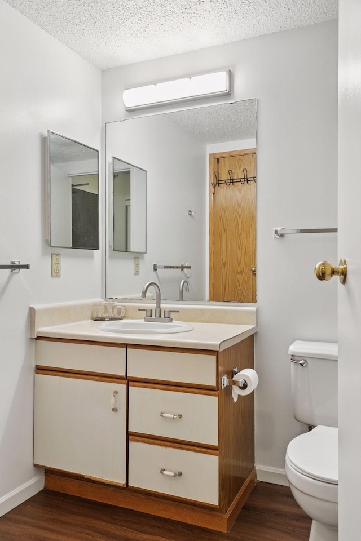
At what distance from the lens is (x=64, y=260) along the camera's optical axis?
7.98 feet

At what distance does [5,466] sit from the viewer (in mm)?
2025

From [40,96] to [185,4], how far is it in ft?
2.81

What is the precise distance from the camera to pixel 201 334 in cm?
204

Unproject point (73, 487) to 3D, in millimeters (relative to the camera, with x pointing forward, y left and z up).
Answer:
(2160, 530, -1076)

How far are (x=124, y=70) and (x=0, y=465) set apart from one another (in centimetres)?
231

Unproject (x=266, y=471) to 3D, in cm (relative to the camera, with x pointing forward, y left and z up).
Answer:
(233, -46, -107)

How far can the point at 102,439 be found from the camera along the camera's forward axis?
204cm

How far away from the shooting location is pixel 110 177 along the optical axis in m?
2.74

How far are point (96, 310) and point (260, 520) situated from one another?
1391 millimetres

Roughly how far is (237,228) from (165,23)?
1.12 meters

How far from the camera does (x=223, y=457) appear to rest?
1.84m

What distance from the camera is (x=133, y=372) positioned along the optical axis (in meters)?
1.99

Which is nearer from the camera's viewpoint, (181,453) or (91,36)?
(181,453)

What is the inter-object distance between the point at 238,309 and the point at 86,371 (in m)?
0.86

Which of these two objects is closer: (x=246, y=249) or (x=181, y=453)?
(x=181, y=453)

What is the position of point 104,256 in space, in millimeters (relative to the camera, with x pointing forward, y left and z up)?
(2764, 482, 88)

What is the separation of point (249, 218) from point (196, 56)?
3.32 feet

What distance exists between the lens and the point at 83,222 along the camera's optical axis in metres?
2.54

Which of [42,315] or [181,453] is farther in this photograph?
[42,315]

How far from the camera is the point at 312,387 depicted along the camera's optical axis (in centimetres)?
202
